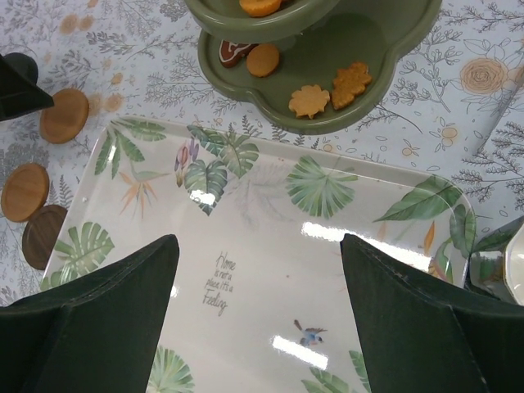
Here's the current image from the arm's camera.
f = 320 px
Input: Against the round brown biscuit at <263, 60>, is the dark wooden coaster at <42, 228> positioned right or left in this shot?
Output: left
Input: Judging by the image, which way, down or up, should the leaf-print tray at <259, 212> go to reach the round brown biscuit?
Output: up
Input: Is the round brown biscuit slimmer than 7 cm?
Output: yep
